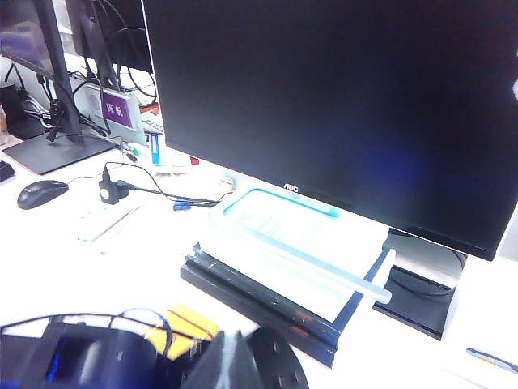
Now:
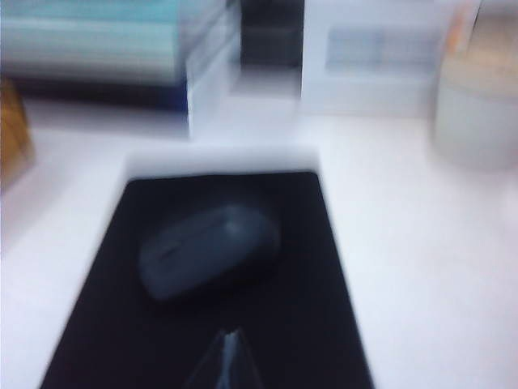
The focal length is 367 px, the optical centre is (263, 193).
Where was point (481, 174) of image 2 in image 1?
out of view
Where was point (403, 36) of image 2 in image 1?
out of view
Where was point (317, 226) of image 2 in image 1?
out of view
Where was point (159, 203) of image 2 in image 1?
out of view
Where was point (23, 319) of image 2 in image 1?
out of view
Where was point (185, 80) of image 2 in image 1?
[339, 339]
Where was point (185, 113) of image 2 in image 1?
[332, 362]
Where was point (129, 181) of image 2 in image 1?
out of view
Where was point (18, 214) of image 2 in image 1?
out of view
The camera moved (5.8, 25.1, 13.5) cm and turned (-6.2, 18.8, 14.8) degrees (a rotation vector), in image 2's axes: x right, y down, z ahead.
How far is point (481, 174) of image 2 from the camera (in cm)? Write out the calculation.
Match in image 1: out of view, so can't triangulate
Depth ~ 32.9 cm
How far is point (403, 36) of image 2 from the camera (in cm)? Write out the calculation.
Match in image 1: out of view, so can't triangulate
Depth ~ 39.2 cm
